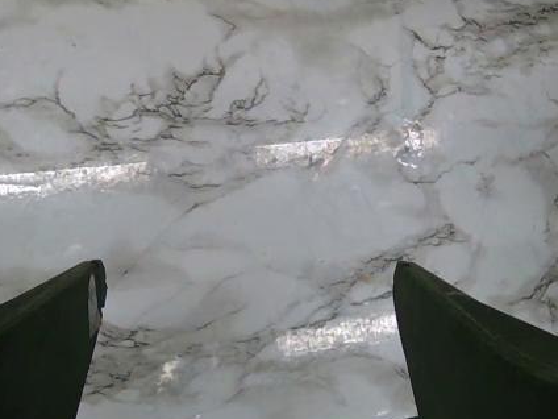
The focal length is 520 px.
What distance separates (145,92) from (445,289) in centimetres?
22.5

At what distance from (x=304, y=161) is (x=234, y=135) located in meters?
0.04

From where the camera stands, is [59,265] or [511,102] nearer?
[59,265]

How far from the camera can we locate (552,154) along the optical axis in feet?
1.18

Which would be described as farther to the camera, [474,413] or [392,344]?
[392,344]

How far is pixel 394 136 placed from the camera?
331mm

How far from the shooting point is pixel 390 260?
32.6 cm

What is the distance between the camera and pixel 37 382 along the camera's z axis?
107 mm

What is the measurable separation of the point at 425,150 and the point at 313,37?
0.10 m

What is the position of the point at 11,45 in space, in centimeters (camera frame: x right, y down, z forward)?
(-14.6, -8.9, 27.7)

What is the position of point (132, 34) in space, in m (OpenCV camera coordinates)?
(-0.084, -0.100, 0.293)

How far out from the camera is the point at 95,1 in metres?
0.29

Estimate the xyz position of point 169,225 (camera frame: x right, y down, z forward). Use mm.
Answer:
(-63, 9, 293)

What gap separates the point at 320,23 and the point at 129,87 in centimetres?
12.4

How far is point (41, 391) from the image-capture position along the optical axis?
10.9 centimetres

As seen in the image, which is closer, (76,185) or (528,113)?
(76,185)

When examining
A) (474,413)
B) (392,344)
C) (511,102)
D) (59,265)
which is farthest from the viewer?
(511,102)

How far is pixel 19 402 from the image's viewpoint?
99mm

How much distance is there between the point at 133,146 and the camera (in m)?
0.29

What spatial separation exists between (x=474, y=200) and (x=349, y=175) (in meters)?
0.09

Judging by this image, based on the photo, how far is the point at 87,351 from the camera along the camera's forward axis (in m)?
0.14

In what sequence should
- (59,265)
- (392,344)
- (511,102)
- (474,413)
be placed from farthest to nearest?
(511,102)
(392,344)
(59,265)
(474,413)

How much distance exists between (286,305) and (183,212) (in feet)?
0.27
